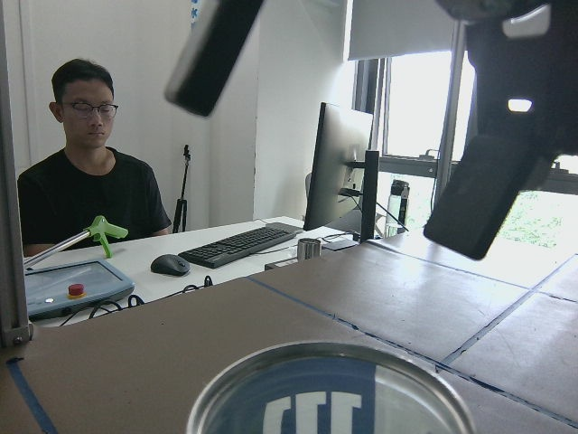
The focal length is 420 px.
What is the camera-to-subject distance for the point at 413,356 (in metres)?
0.557

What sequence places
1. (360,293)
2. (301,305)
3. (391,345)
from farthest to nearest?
(360,293)
(301,305)
(391,345)

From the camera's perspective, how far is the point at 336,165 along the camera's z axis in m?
1.149

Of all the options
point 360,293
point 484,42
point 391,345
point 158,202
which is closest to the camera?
point 484,42

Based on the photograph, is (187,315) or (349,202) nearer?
(187,315)

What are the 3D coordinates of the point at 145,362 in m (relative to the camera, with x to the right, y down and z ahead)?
(-0.175, 0.174, 0.513)

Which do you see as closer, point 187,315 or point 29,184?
point 187,315

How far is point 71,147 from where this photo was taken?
1242 millimetres

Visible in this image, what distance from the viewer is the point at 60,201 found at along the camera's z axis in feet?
3.964

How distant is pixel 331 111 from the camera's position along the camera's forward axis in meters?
1.051

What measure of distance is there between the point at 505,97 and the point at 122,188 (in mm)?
1294

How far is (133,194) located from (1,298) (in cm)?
86.0

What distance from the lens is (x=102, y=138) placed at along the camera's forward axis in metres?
1.248

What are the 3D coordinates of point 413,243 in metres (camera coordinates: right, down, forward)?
(0.333, 0.065, 1.131)

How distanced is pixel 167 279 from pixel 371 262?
48.2cm

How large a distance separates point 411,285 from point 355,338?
0.875 ft

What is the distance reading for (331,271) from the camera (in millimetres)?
876

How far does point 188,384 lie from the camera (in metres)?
0.472

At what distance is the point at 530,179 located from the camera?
0.193 metres

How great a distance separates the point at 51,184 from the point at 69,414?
96.5 cm

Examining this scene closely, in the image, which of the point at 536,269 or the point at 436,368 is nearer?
the point at 436,368

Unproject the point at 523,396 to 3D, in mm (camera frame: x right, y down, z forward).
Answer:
(268, 203, 479)

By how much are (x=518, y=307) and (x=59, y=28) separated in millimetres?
2403
